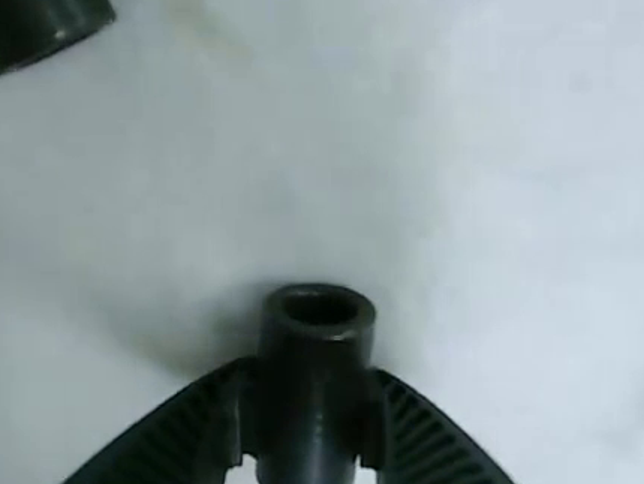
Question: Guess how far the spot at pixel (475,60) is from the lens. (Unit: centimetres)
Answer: 12.2

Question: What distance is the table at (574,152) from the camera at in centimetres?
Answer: 12.8

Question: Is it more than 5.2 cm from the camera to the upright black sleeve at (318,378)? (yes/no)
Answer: yes

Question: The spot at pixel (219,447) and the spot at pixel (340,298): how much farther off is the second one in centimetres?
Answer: 2.3

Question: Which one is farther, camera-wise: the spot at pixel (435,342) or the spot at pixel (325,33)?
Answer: spot at pixel (435,342)

